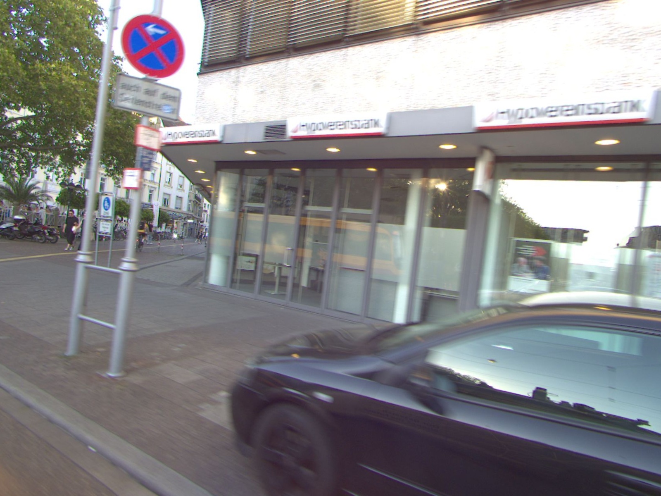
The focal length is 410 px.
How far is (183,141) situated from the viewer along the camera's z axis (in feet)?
27.8

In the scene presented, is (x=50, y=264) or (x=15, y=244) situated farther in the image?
(x=15, y=244)

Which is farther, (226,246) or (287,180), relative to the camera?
(287,180)

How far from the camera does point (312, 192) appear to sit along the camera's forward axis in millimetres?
13103

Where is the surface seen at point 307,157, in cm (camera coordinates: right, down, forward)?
(-45, -171, 810)

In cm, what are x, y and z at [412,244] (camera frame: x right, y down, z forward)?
(149, -5, 731)

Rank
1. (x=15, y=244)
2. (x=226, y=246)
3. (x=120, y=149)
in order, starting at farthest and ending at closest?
(x=120, y=149) > (x=15, y=244) > (x=226, y=246)

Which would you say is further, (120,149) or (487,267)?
(120,149)

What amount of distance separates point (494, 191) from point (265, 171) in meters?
5.25

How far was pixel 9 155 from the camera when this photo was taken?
27.9 meters

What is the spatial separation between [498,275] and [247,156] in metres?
5.50

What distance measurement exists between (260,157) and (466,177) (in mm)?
4258

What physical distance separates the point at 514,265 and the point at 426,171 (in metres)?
2.15

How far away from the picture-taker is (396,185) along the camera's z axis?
9.96 m

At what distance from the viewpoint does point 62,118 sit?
21670mm

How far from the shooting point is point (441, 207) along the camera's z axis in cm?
1261

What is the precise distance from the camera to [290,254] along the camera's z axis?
873 centimetres

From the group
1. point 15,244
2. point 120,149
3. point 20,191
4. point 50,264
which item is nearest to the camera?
point 50,264

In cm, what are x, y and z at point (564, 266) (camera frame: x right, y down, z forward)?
(411, 32, 699)

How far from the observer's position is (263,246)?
9.15 metres

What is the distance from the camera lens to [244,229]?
977cm

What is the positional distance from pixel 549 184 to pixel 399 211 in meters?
6.85

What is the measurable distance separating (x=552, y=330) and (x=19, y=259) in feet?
51.4
